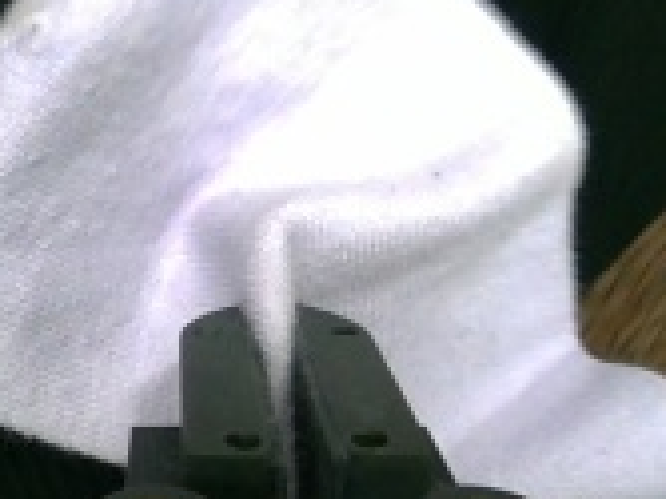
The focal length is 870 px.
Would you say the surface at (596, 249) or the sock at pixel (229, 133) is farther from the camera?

Farther: the surface at (596, 249)

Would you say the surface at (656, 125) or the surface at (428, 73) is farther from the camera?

Farther: the surface at (656, 125)

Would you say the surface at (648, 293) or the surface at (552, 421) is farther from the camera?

Farther: the surface at (648, 293)

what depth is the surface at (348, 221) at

Maybe 4.0 inches.

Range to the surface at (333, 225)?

Somewhere near 4.0 inches.

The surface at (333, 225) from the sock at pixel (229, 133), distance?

Looks like 0.6 inches.

